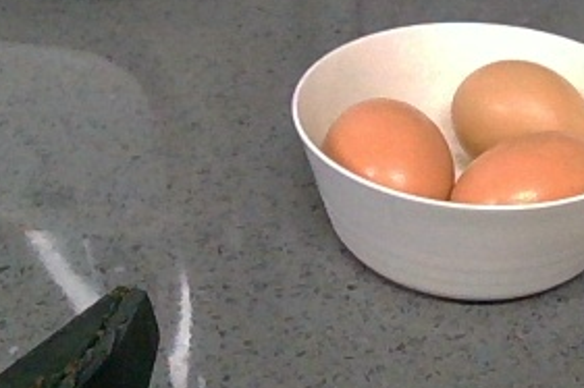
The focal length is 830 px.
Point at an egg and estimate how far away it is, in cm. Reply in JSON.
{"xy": [387, 140], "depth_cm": 25.6}
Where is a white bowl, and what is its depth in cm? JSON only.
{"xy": [441, 247], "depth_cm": 22.9}
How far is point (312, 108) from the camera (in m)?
0.268
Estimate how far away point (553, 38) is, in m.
0.303
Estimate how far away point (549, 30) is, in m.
0.432
